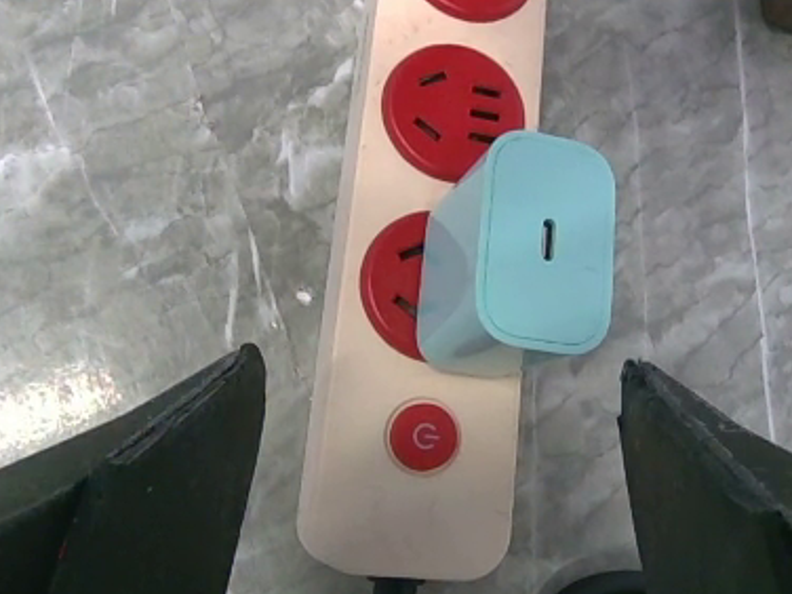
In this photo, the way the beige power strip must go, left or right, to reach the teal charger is right.
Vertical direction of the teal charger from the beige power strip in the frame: up
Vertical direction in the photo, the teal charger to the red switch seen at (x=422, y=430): down.
